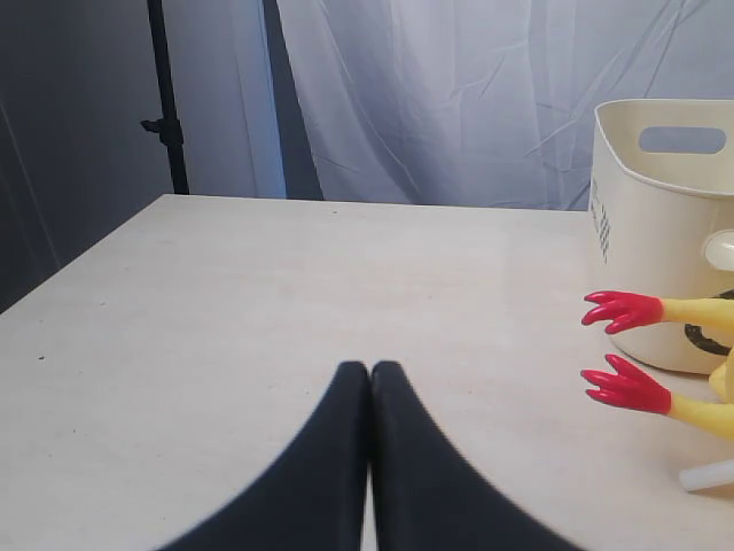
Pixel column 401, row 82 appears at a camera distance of 84 cm.
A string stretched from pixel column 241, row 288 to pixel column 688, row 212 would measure 37 cm.
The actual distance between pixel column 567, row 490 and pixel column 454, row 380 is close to 11 cm.
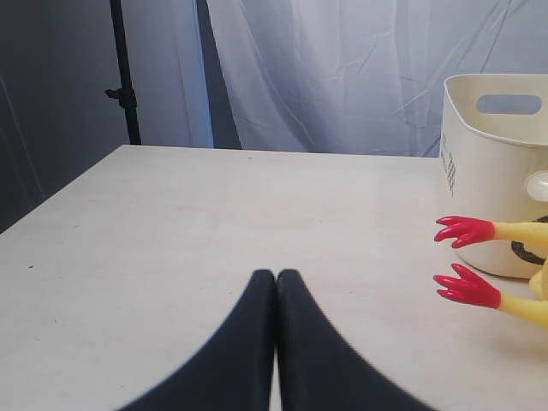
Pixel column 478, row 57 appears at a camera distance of 72 cm.
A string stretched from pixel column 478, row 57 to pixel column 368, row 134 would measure 23 cm.
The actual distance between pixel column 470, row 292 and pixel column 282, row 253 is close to 21 cm.
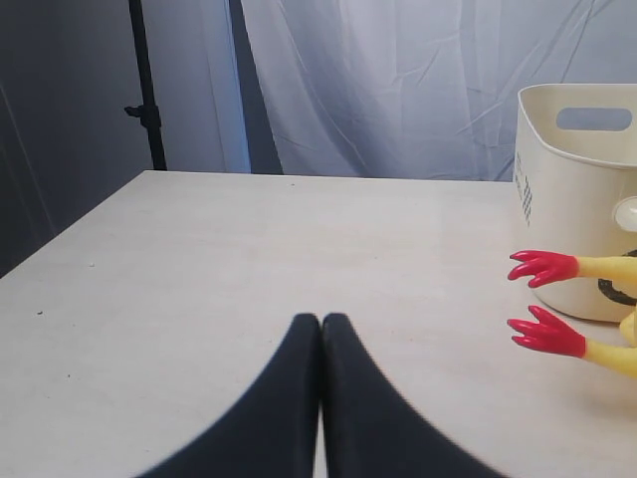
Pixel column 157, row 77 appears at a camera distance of 109 cm.
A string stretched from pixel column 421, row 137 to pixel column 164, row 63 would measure 59 cm.
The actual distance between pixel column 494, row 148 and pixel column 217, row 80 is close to 58 cm.
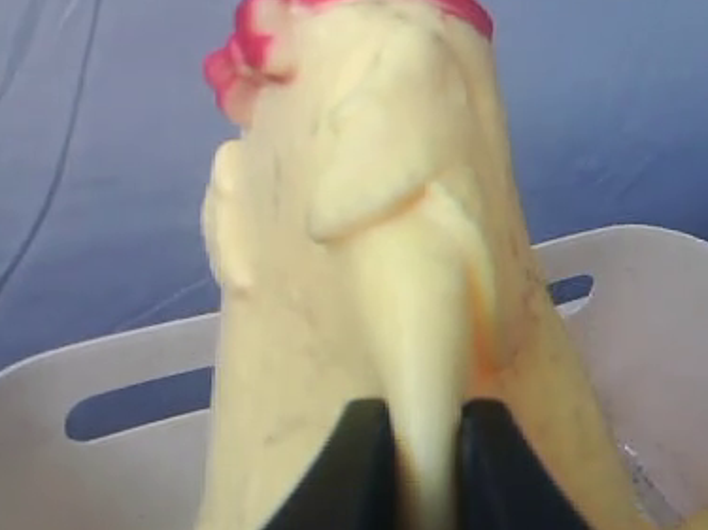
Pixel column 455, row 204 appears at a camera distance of 12 cm.
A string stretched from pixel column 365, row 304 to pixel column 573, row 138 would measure 61 cm.
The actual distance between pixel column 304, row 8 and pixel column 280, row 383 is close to 5 cm.
